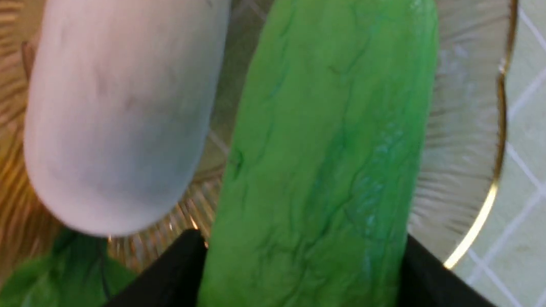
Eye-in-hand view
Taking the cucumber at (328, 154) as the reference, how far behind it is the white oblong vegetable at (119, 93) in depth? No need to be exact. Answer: 3 cm behind.
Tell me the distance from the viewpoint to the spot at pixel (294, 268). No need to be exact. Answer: Its depth is about 8 cm.
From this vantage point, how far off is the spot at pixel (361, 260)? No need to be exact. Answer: Roughly 9 cm.
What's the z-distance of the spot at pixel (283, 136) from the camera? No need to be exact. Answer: I'd estimate 9 cm.
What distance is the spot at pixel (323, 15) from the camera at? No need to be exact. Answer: About 9 cm.
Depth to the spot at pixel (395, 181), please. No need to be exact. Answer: The spot at pixel (395, 181) sits about 9 cm away.
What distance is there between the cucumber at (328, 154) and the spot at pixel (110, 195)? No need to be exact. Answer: Best guess: 7 cm.
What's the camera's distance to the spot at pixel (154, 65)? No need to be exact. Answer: Roughly 12 cm.
